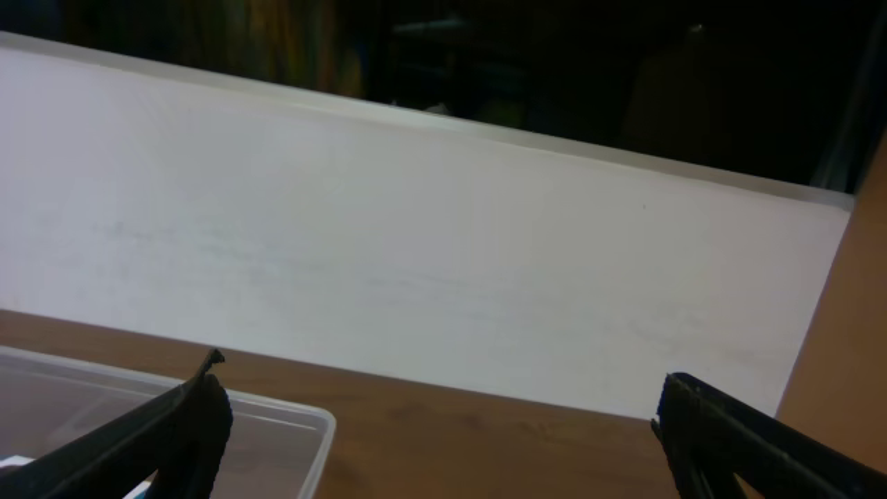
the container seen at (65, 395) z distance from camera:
0.37 meters
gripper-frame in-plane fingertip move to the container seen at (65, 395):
Left 0.31 meters; down 0.19 meters
